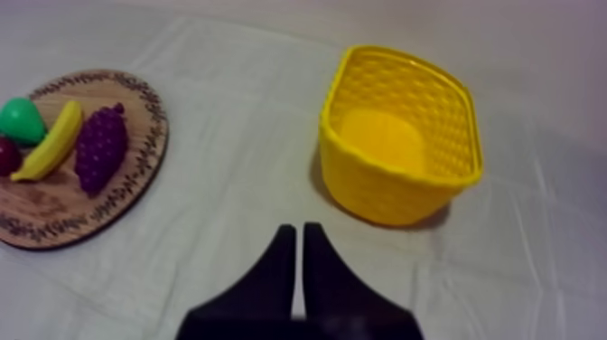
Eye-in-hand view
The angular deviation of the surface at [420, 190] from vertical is 4 deg.
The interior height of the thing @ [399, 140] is 10.6 centimetres.
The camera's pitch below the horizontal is 51 deg.
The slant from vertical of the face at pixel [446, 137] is 16 deg.
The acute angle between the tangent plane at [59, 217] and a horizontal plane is 9 deg.
